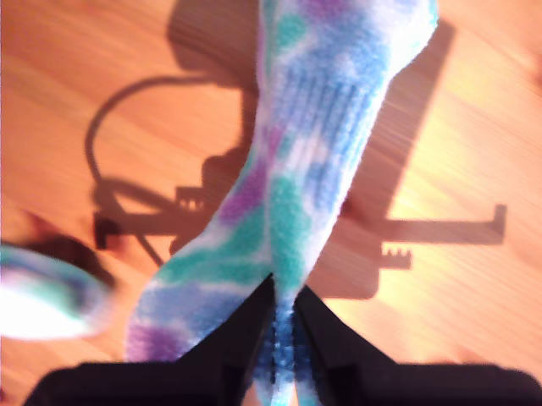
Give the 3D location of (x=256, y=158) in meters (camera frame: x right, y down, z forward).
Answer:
(-0.009, -0.019, 0.164)

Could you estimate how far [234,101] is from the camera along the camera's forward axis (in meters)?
0.169

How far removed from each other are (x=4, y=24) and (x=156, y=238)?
117mm

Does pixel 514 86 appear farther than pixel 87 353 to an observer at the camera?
No

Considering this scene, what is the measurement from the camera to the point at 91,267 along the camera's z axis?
186mm

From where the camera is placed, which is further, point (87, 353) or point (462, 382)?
point (87, 353)

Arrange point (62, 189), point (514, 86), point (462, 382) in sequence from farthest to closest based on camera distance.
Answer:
point (62, 189) → point (514, 86) → point (462, 382)

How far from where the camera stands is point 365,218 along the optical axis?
0.172 metres

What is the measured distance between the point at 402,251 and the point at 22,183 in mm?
179

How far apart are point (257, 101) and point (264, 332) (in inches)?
4.17

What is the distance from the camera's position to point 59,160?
0.179 metres

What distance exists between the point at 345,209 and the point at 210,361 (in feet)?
0.356

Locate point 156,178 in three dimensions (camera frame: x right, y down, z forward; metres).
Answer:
(-0.055, -0.011, 0.177)

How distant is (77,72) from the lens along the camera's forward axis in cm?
17.2

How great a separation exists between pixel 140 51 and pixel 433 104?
12.8 cm

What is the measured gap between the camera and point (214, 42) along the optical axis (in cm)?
16.6

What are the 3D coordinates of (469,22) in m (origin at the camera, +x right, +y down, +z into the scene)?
(0.078, -0.073, 0.157)

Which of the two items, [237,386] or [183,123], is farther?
[183,123]

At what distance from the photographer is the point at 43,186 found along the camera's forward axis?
18.1 cm

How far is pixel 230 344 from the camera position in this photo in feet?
0.279

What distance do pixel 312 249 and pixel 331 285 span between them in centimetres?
7.1

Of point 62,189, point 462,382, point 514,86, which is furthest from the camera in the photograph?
point 62,189

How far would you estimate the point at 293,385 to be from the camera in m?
0.113
